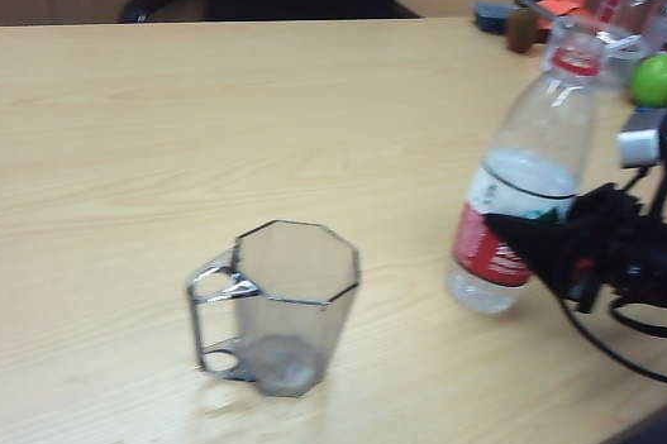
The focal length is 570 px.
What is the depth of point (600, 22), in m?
1.022
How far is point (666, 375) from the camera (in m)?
0.491
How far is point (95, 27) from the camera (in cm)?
79.5
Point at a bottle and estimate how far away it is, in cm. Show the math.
Pixel: (529, 172)
Opposite edges: (464, 302), (599, 40)
Size in the image = √((599 - 464)² + (302 - 40)²) = 295 px
Real size ≈ 22.1 cm
Distance from the camera = focal length · real size / size in the image = 570 · 22.1 / 295 = 42.7 cm
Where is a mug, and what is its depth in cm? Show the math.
Pixel: (292, 271)
Opposite edges: (238, 380), (296, 222)
Size in the image = √((296 - 238)² + (380 - 222)²) = 168 px
Real size ≈ 11.7 cm
Distance from the camera = focal length · real size / size in the image = 570 · 11.7 / 168 = 39.7 cm
